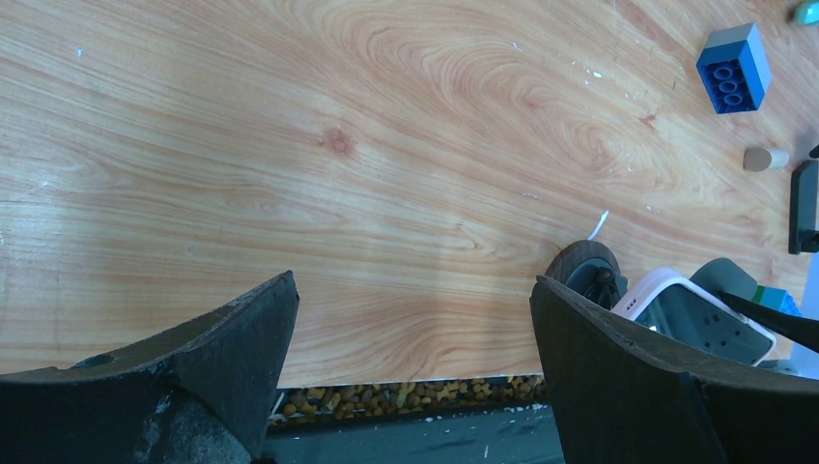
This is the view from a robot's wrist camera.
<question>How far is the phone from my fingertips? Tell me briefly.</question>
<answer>Distance from the claw tips to the phone is estimated at 13.2 centimetres.</answer>
